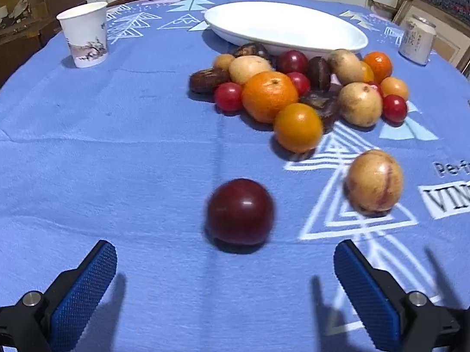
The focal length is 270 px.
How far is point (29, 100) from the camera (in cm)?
25.6
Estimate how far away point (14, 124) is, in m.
0.222
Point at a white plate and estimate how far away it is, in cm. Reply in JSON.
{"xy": [282, 26], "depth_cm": 41.1}
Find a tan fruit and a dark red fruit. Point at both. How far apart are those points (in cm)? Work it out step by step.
Tan fruit: at (375, 176), depth ≈ 15.1 cm
Dark red fruit: at (241, 207), depth ≈ 13.2 cm
Offset across the image ≈ 9.0 cm
Depth offset = 15.1 - 13.2 = 1.9 cm
Straight-line distance = √(offset across the image² + depth offset²) = √(9.0² + 1.9²) = 9.2 cm
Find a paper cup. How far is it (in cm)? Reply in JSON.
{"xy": [83, 24], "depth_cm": 26.9}
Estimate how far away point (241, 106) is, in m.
0.234
